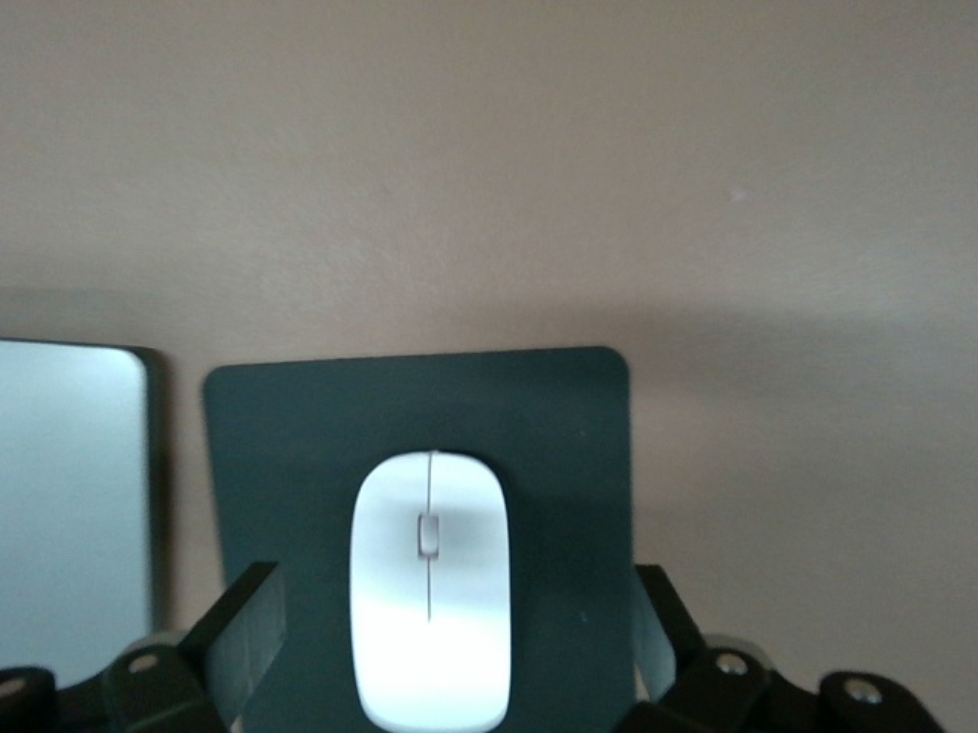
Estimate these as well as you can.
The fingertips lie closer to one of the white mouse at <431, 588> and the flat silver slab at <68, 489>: the white mouse.
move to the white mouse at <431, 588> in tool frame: Left 1.3 cm; down 2.2 cm; forward 5.2 cm.
